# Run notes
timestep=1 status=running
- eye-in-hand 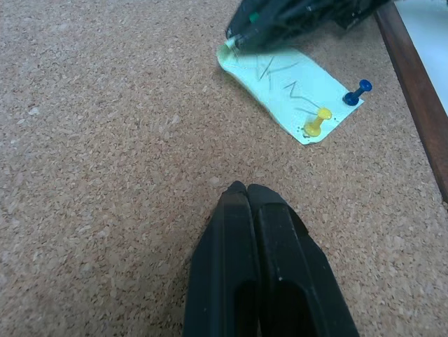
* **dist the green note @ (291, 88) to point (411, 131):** 0.064m
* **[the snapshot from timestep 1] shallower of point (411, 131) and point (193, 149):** point (193, 149)
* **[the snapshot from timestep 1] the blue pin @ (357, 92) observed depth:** 0.136m
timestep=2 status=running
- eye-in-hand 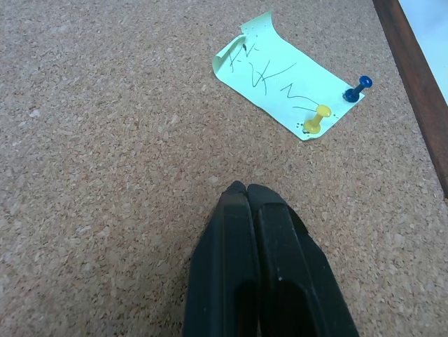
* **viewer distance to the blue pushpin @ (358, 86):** 0.135m
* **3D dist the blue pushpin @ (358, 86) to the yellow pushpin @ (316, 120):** 0.033m
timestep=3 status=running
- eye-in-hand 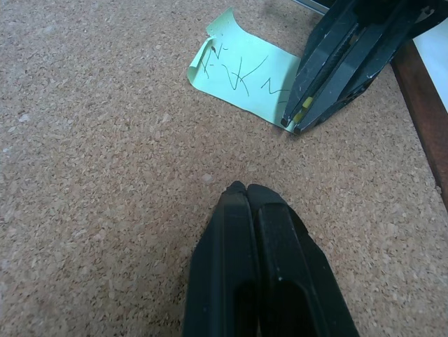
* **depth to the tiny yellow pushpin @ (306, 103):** 0.119m
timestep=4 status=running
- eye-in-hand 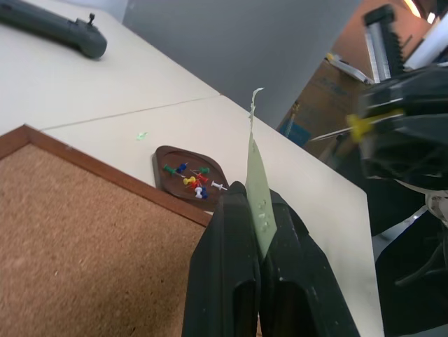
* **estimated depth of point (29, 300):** 0.143m
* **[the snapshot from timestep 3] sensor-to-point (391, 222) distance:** 0.106m
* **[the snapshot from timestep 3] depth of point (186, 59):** 0.147m
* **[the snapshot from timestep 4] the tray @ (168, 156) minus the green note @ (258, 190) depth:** 0.244m
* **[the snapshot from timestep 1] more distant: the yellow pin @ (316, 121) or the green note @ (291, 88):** the green note
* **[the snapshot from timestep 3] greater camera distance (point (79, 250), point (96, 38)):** point (96, 38)
